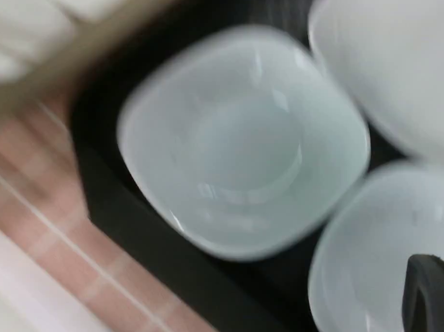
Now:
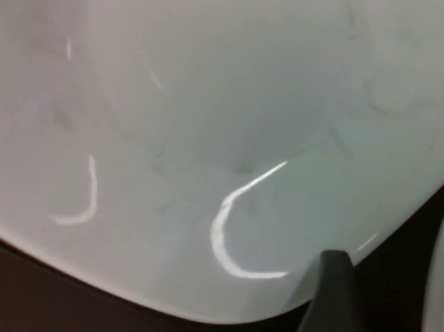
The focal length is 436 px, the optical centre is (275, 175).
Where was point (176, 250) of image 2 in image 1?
[206, 224]
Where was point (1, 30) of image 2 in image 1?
[161, 115]
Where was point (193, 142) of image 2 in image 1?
[225, 179]
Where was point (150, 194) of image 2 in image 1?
[201, 197]
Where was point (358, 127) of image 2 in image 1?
[302, 189]
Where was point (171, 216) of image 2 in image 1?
[207, 209]
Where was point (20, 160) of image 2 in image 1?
[152, 167]
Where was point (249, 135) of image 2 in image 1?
[251, 182]
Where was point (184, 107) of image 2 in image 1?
[225, 163]
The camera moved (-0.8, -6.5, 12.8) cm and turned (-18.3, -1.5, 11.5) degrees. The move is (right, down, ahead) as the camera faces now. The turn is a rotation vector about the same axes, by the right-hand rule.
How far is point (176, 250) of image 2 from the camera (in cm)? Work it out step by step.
Match in image 1: (206, 224)
Lens distortion: small
Without the rotation = (206, 224) rotated by (18.3, 1.5, -11.5) degrees = (214, 96)
Parallax in y = 96 - 250 = -154 px
Pixels from centre = 96 - 175 = -79 px
Depth = (focal length × move down - pixels from centre × move ahead) / parallax = (436 × (-6.5) - (-79) × 12.8) / (-154) = (-2834 - (-1011.2)) / (-154) = -1822.8 / (-154) = 11.8 cm
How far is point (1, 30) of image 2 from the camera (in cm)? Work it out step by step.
Match in image 1: (161, 115)
Lens distortion: small
Without the rotation = (161, 115) rotated by (18.3, 1.5, -11.5) degrees = (138, -11)
Parallax in x = 138 - 1 = 137 px
Pixels from centre = 138 - 275 = -137 px
Depth = (focal length × move right - pixels from centre × move ahead) / parallax = (436 × (-0.8) - (-137) × 12.8) / 137 = (-348.8 - (-1753.6)) / 137 = 1404.8 / 137 = 10.3 cm
